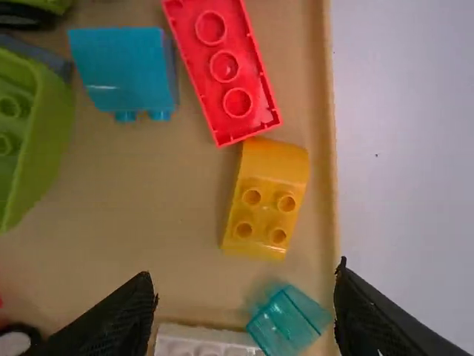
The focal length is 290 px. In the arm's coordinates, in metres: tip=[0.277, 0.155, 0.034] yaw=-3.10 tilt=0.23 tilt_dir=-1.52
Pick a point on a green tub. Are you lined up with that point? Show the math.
Green tub: at (41, 148)
Going straight down, the gripper lands at: (244, 234)
Error right in the picture: about -0.076 m
Error up in the picture: about 0.042 m
Picture right, in the arm's axes = (cos(yaw), sin(yaw)) = (cos(-3.10), sin(-3.10)) = (-0.999, -0.042)
Picture up, in the arm's axes = (-sin(yaw), cos(yaw)) = (0.042, -0.999)
Move = error right * picture right + error up * picture up = -0.076 * (-0.999, -0.042) + 0.042 * (0.042, -0.999) = (0.078, -0.039) m
New position = tip + move = (0.277, 0.155) + (0.078, -0.039) = (0.355, 0.116) m
Length of the move = sqrt(0.078^2 + (-0.039)^2) = 0.087 m
Lined up (within 0.02 m)? 0.087 >= 0.02, so no
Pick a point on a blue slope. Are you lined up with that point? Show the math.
Blue slope: at (122, 67)
Going straight down, the gripper lands at: (244, 234)
Error right in the picture: about -0.044 m
Error up in the picture: about 0.072 m
Picture right, in the arm's axes = (cos(yaw), sin(yaw)) = (cos(-3.10), sin(-3.10)) = (-0.999, -0.042)
Picture up, in the arm's axes = (-sin(yaw), cos(yaw)) = (0.042, -0.999)
Move = error right * picture right + error up * picture up = -0.044 * (-0.999, -0.042) + 0.072 * (0.042, -0.999) = (0.047, -0.070) m
New position = tip + move = (0.277, 0.155) + (0.047, -0.070) = (0.324, 0.085) m
Length of the move = sqrt(0.047^2 + (-0.070)^2) = 0.084 m
Lined up (within 0.02 m)? 0.084 >= 0.02, so no
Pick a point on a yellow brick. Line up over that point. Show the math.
Yellow brick: at (264, 200)
Going straight down, the gripper lands at: (244, 234)
Error right in the picture: about 0.010 m
Error up in the picture: about 0.017 m
Picture right, in the arm's axes = (cos(yaw), sin(yaw)) = (cos(-3.10), sin(-3.10)) = (-0.999, -0.042)
Picture up, in the arm's axes = (-sin(yaw), cos(yaw)) = (0.042, -0.999)
Move = error right * picture right + error up * picture up = 0.010 * (-0.999, -0.042) + 0.017 * (0.042, -0.999) = (-0.009, -0.017) m
New position = tip + move = (0.277, 0.155) + (-0.009, -0.017) = (0.268, 0.138) m
Length of the move = sqrt((-0.009)^2 + (-0.017)^2) = 0.019 m
Lined up before the move (within 0.02 m)? 0.019 < 0.02, so yes
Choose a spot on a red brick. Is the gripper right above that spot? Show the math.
Red brick: at (221, 67)
Going straight down, the gripper lands at: (244, 234)
Error right in the picture: about -0.009 m
Error up in the picture: about 0.074 m
Picture right, in the arm's axes = (cos(yaw), sin(yaw)) = (cos(-3.10), sin(-3.10)) = (-0.999, -0.042)
Picture up, in the arm's axes = (-sin(yaw), cos(yaw)) = (0.042, -0.999)
Move = error right * picture right + error up * picture up = -0.009 * (-0.999, -0.042) + 0.074 * (0.042, -0.999) = (0.012, -0.074) m
New position = tip + move = (0.277, 0.155) + (0.012, -0.074) = (0.289, 0.081) m
Length of the move = sqrt(0.012^2 + (-0.074)^2) = 0.075 m
Lined up (within 0.02 m)? 0.075 >= 0.02, so no
